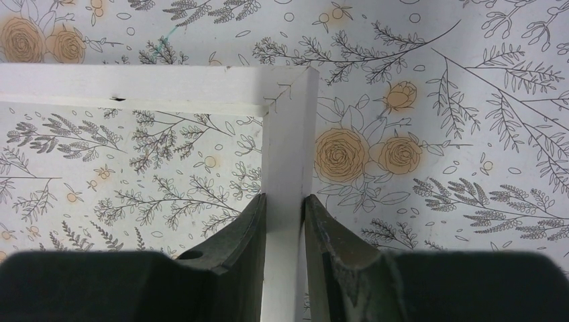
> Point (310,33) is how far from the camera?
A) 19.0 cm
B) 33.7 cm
A
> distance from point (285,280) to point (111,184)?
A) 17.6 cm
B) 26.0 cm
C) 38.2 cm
A
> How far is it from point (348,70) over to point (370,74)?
1.5 cm.
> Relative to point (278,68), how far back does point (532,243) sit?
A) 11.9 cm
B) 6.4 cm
B
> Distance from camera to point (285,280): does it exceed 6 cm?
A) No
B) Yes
B
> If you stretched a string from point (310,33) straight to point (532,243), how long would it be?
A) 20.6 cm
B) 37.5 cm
A
